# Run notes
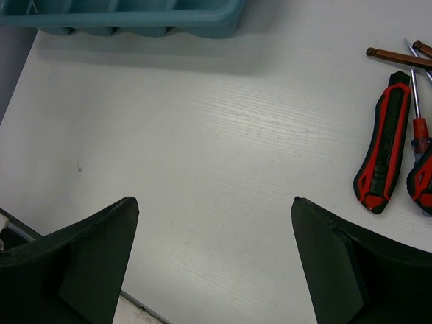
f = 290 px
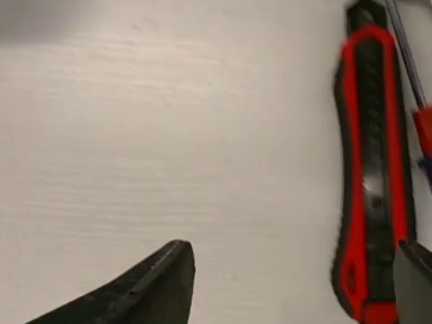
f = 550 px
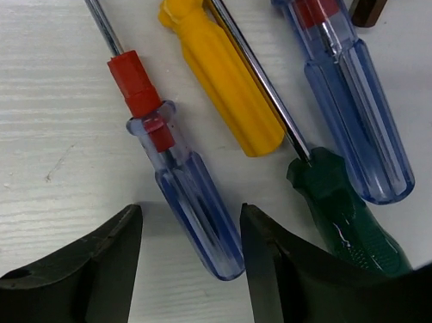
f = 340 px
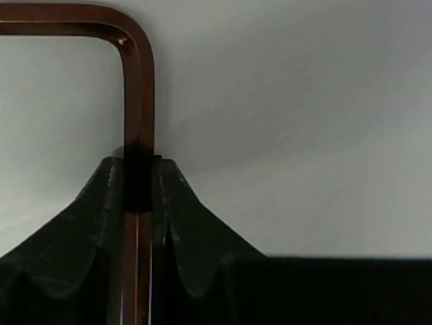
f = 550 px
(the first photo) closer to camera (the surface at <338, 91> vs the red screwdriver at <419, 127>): red screwdriver at <419, 127>
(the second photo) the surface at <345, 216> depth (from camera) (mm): 251
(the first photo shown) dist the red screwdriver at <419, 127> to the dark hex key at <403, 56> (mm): 85
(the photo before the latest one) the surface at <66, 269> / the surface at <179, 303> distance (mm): 104
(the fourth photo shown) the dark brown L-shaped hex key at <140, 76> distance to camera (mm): 135
